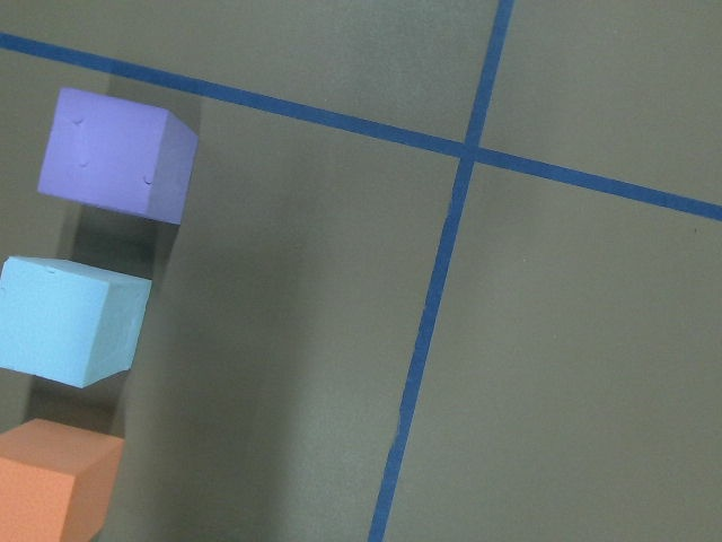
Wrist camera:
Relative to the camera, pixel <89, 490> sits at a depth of 31.0 cm.
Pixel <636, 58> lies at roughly 36.3 cm from the camera.
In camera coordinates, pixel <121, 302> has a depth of 30.8 cm.
